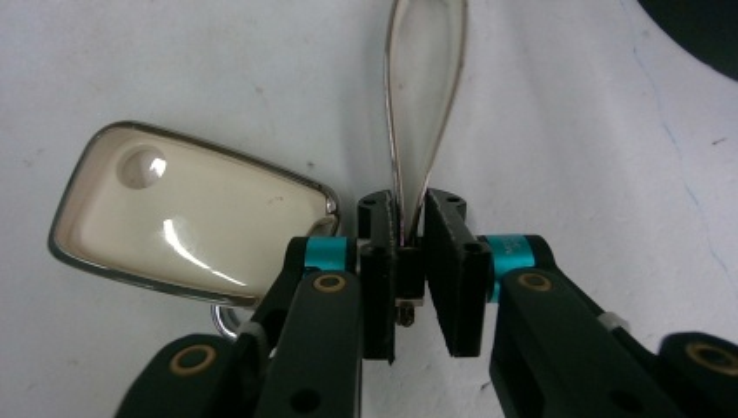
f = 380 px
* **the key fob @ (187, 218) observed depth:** 11.0 centimeters
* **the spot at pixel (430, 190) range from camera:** 9.8 centimeters
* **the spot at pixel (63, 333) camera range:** 11.1 centimeters
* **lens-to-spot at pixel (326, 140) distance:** 11.1 centimeters
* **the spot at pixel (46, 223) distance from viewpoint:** 11.0 centimeters
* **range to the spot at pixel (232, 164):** 11.0 centimeters
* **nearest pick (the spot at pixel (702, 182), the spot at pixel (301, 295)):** The spot at pixel (301, 295)
